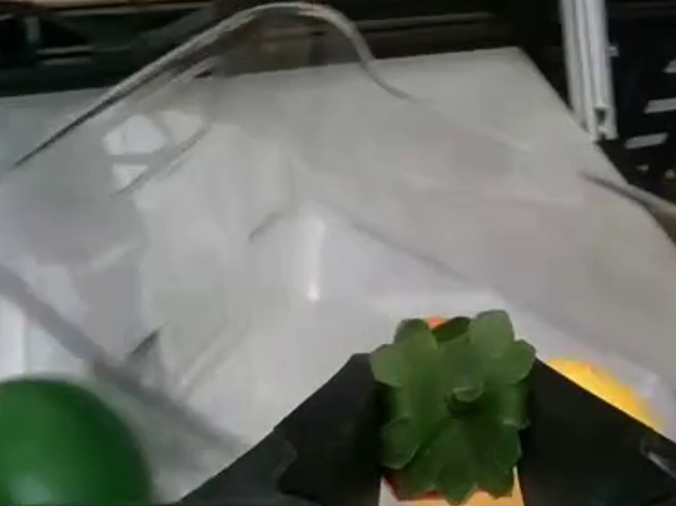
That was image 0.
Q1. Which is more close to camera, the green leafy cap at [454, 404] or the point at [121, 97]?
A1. The green leafy cap at [454, 404]

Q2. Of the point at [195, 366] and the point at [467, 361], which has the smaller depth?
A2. The point at [467, 361]

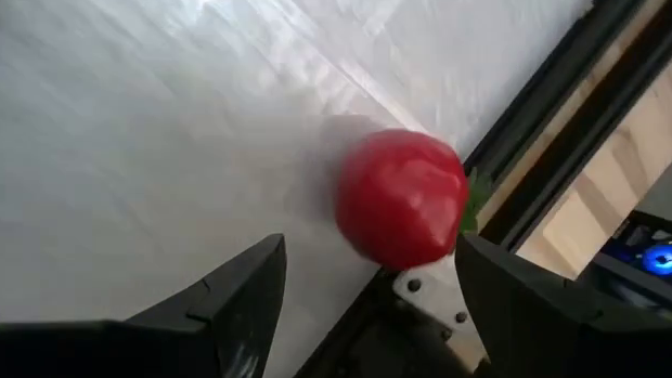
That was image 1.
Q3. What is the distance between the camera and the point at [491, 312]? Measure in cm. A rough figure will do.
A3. ~8 cm

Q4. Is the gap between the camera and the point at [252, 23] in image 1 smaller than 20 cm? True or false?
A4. True

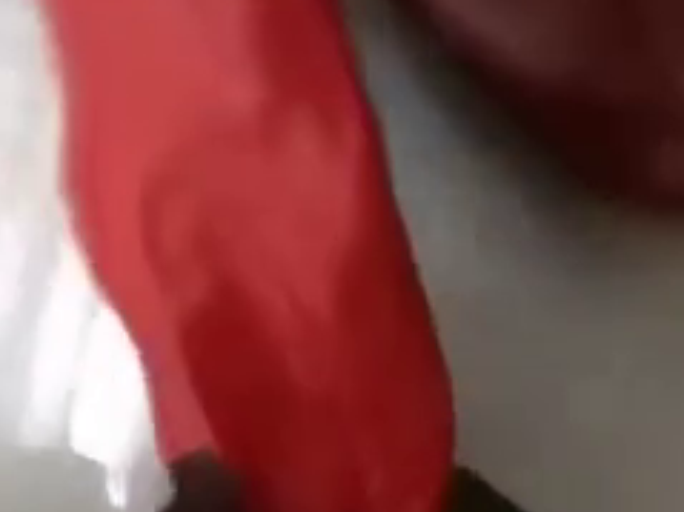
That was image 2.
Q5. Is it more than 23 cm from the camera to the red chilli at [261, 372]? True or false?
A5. False

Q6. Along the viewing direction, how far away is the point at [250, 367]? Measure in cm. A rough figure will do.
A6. ~10 cm

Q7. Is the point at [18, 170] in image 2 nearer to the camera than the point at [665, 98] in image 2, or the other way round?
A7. The point at [665, 98] in image 2

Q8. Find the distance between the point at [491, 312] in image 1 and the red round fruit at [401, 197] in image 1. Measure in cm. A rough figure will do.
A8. ~7 cm

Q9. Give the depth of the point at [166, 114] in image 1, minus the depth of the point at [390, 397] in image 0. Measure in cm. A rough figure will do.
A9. 7 cm

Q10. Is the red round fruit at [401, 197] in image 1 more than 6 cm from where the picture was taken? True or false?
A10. True

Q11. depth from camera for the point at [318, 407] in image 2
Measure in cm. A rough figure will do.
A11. ~9 cm

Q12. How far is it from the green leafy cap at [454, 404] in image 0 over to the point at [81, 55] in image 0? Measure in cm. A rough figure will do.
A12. ~36 cm

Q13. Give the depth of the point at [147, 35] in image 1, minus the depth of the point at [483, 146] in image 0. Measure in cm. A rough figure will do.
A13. -21 cm

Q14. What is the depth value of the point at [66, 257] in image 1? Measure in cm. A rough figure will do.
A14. ~16 cm

